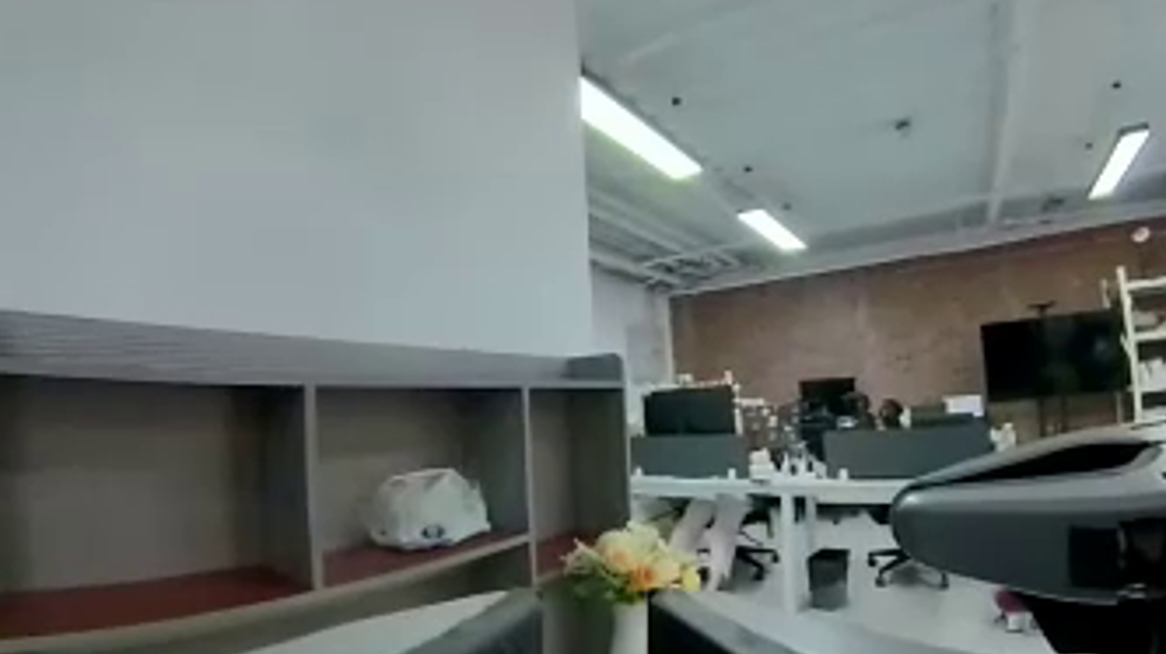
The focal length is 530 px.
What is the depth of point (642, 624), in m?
0.685
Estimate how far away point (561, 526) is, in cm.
93.8
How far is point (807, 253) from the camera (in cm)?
467.3
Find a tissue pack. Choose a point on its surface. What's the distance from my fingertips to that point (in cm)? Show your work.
Where the fingertips would meet: pixel (625, 579), depth ≈ 11.0 cm
Tissue pack: pixel (421, 512), depth ≈ 62.1 cm
Ahead = object depth − fingertip depth = 62.1 − 11.0 = 51.1 cm
Right of the fingertips ≈ -21.3 cm
Down from the fingertips ≈ 16.5 cm
Straight-line distance = √(ahead² + right² + down²) = √(51.1² + (-21.3)² + 16.5²) = 57.8 cm
